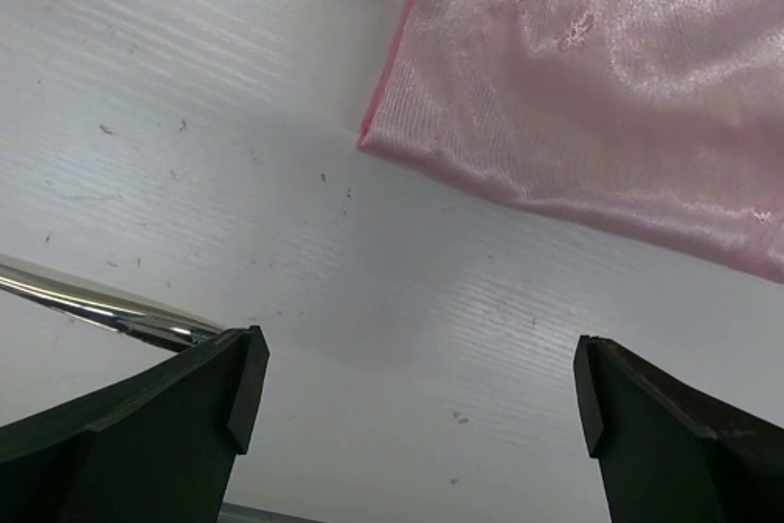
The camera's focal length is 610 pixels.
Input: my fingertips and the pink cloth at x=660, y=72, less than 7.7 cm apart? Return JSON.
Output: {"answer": false}
